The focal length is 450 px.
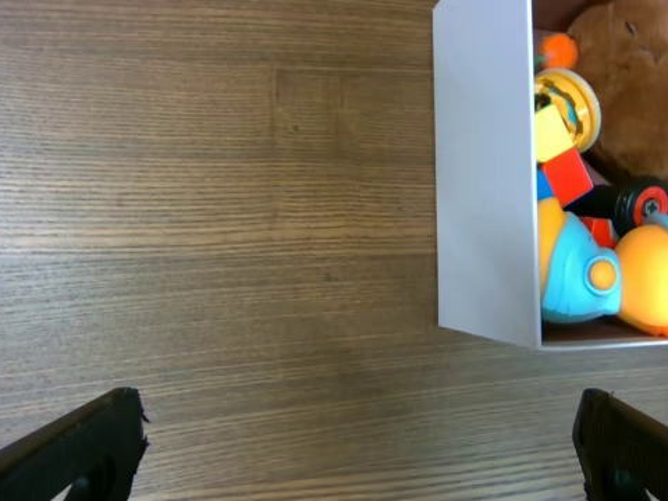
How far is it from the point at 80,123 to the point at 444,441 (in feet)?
0.843

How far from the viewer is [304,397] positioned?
242 millimetres

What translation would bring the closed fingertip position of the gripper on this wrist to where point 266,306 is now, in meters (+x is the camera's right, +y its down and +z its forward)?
(-0.040, -0.004, 0.146)

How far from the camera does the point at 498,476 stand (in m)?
0.262

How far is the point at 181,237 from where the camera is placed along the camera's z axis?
23.4 cm

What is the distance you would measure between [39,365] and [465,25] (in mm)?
266

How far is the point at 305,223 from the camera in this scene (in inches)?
9.72

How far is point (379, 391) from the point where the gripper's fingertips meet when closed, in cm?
16.2

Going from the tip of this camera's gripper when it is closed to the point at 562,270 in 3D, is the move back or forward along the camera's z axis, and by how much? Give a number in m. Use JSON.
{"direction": "forward", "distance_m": 0.090}

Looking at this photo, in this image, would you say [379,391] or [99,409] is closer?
[99,409]

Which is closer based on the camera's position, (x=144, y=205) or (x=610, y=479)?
(x=610, y=479)

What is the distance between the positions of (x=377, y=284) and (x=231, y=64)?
0.142 meters

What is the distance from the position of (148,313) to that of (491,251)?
168mm

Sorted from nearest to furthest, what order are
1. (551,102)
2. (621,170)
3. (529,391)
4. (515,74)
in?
(515,74), (551,102), (621,170), (529,391)

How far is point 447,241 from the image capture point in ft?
0.799

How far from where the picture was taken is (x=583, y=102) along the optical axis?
22.5 centimetres

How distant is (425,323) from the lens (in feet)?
0.844

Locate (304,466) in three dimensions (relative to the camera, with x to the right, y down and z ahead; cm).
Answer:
(-1.6, 11.5, 24.0)

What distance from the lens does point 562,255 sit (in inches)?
7.34

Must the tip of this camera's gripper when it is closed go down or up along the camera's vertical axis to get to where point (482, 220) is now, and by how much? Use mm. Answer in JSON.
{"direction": "up", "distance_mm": 48}

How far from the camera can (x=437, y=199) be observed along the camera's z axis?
26.1 cm

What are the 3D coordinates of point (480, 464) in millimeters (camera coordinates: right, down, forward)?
(87, 126, 260)

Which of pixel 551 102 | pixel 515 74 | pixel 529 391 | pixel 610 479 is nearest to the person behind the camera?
pixel 610 479

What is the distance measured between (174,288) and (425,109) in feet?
0.564

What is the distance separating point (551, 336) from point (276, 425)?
0.144 metres

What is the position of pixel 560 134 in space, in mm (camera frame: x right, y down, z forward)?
(115, -59, 222)

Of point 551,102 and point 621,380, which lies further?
point 621,380
